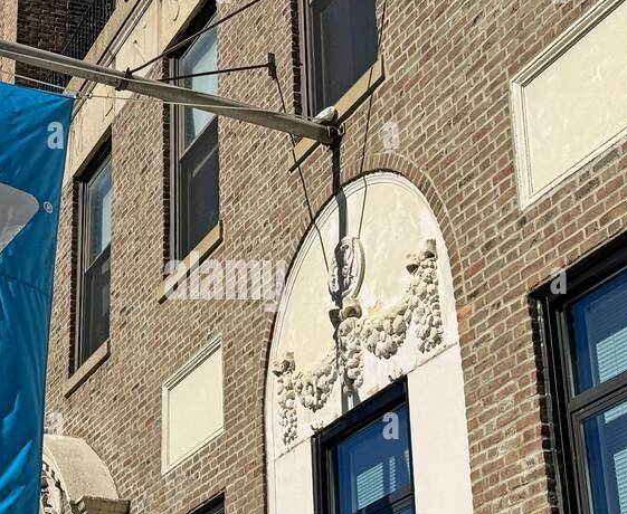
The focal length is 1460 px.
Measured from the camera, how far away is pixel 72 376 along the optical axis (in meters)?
14.2

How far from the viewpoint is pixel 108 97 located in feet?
48.1

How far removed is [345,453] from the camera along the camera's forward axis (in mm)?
9351

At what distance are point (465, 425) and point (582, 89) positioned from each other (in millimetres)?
1868

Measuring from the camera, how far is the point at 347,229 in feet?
31.1

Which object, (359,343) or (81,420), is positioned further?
(81,420)

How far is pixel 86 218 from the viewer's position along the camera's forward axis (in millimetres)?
15185

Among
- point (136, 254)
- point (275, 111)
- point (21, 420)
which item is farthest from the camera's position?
point (136, 254)

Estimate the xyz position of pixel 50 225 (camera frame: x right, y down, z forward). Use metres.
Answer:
(-1.70, -0.21, 9.37)

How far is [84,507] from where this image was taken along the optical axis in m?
12.1

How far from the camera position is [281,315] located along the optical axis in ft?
33.2

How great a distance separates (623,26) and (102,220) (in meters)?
8.33

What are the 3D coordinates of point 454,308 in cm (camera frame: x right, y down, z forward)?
(79, 29, 829)

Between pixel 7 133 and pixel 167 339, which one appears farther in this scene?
pixel 167 339

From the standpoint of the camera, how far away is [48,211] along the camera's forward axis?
30.7 feet

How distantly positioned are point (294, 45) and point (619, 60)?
12.8 ft

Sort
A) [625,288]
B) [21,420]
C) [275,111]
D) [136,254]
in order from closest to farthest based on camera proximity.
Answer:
[625,288], [21,420], [275,111], [136,254]

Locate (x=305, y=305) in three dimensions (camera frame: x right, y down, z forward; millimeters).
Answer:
(-54, 329, 9855)

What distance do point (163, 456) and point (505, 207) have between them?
4.76 metres

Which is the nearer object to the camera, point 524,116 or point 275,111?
point 524,116

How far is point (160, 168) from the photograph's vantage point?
12884mm

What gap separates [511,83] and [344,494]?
2858 mm

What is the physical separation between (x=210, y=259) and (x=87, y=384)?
9.84 feet
